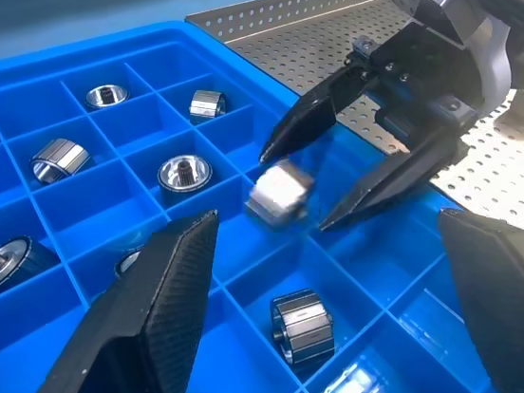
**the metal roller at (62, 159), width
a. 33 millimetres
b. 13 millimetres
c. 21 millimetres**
a

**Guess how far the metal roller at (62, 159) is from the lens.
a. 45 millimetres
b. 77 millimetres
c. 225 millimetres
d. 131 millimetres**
c

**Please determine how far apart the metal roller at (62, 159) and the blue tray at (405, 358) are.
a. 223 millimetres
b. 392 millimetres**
a

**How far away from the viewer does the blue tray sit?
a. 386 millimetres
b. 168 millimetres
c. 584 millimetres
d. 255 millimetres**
b

